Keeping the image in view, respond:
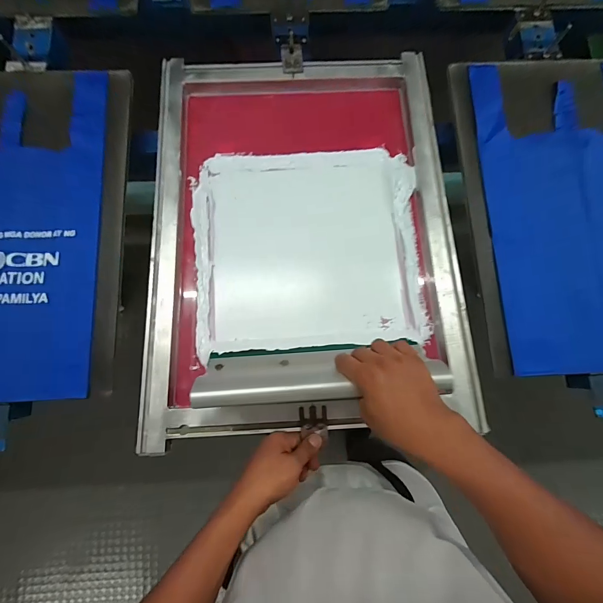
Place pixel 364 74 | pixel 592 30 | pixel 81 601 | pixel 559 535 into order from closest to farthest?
pixel 559 535 < pixel 364 74 < pixel 592 30 < pixel 81 601

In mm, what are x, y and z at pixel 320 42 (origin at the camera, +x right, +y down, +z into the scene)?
(50, -682, 878)

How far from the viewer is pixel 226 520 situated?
36.0 cm

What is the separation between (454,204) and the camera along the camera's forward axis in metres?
0.627

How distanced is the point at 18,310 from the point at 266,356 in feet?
1.433

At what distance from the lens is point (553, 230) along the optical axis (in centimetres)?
62.5

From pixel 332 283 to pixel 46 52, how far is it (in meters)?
0.722

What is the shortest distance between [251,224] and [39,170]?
0.402 m

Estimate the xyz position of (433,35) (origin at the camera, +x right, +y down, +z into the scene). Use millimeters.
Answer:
(335, -676, 849)

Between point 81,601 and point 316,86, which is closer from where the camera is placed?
point 316,86

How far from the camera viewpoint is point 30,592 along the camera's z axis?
114.1 centimetres

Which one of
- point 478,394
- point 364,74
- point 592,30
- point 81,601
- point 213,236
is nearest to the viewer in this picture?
point 478,394

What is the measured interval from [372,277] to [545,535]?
37.2 centimetres

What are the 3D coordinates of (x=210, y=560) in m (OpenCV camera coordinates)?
(-0.092, 0.260, 0.336)

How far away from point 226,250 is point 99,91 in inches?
15.32

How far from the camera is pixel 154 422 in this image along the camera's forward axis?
460 millimetres

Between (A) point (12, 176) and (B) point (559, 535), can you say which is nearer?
(B) point (559, 535)

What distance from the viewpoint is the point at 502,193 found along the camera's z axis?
0.660 metres

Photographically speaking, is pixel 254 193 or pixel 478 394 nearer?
pixel 478 394

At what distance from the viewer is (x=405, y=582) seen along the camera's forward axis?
25.5cm

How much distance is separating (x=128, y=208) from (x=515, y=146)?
2.353ft

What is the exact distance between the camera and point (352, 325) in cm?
53.6

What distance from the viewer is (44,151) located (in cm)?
60.4
